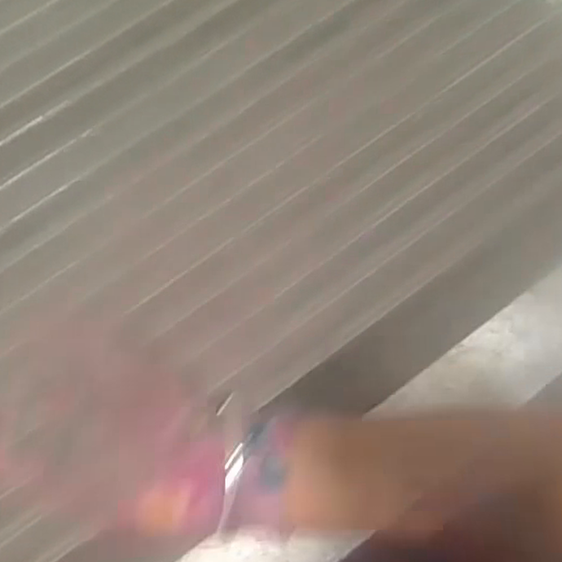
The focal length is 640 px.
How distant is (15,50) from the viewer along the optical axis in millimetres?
397

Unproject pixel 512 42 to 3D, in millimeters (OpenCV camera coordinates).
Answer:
(149, -153, 420)

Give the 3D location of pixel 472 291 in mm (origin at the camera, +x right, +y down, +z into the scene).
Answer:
(128, 8, 432)

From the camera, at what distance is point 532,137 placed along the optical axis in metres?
0.42

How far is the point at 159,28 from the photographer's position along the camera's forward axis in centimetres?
40.1

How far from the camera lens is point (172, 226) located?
1.234 feet

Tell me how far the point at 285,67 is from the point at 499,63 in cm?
13.9

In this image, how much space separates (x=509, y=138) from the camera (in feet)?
1.35

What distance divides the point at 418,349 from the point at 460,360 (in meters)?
0.04

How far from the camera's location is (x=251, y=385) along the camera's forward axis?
0.36 meters

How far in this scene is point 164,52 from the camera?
1.300 ft

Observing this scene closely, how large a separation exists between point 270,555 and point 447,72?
0.33 metres

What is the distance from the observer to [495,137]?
406 mm

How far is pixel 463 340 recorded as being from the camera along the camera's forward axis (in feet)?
1.43

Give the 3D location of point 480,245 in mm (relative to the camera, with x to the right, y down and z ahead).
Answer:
(131, -23, 424)
